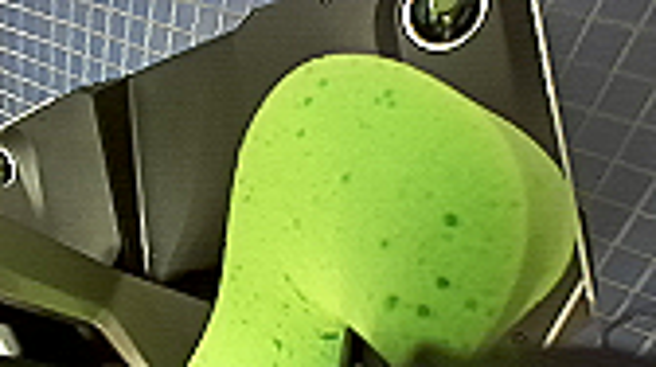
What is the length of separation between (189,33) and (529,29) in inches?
23.50

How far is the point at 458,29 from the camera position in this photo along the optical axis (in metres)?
0.23

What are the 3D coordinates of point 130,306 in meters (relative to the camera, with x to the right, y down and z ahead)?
(-0.116, 0.074, 0.209)

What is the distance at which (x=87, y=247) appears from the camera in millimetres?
404

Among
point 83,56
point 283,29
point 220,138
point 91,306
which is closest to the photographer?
point 91,306

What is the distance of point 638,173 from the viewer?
43.9cm

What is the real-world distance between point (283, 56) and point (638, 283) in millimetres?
555

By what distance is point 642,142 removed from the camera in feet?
1.41

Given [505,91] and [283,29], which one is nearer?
[505,91]

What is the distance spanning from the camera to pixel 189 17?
2.079 ft

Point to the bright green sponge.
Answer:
[392,212]

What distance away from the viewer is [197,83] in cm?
38.1

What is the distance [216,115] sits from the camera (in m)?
0.37

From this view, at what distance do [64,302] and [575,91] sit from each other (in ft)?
1.88

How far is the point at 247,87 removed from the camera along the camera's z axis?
30.8cm

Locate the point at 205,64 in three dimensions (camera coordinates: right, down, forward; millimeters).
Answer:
(-126, -136, 377)

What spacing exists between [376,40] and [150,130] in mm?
289

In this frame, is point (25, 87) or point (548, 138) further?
point (25, 87)
